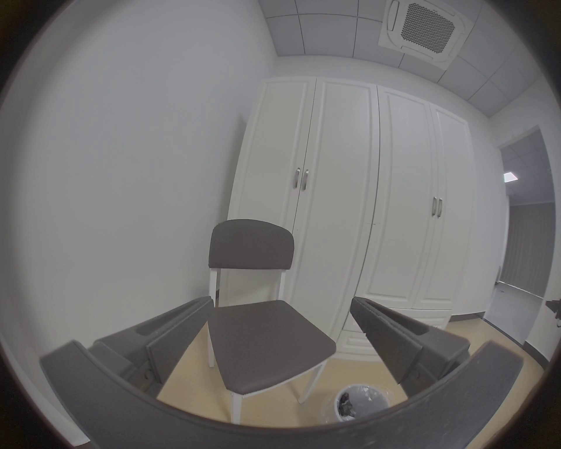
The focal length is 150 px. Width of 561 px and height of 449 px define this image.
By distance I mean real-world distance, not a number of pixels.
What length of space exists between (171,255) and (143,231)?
0.750 feet

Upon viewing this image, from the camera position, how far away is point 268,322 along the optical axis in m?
0.512

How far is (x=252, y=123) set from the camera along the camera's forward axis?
2.727 ft

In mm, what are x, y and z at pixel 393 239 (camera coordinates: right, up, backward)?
(589, -75, -677)

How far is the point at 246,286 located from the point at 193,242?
443 mm

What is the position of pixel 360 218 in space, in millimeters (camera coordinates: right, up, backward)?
(407, 34, -715)

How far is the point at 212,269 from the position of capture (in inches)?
21.40

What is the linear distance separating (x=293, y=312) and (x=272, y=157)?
795 mm

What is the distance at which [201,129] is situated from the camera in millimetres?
766

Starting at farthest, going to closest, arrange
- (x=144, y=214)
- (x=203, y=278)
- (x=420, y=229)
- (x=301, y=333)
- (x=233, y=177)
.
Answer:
(x=233, y=177) > (x=203, y=278) > (x=420, y=229) > (x=144, y=214) > (x=301, y=333)

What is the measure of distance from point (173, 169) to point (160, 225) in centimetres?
29.7

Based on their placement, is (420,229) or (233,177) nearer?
(420,229)

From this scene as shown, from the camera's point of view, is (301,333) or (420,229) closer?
(301,333)

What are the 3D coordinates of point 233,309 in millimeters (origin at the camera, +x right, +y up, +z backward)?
(-191, -342, -556)

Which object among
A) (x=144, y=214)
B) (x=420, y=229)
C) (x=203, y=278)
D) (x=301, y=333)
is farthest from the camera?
(x=203, y=278)

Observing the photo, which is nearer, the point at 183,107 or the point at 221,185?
the point at 183,107

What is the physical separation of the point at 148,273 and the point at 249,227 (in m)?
0.591

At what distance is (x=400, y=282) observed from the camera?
0.668m

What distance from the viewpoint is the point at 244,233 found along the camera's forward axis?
0.592m

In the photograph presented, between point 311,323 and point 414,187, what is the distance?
2.816 feet

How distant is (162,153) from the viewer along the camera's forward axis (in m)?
0.569

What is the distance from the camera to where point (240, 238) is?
582 mm

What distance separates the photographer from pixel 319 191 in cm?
75.7
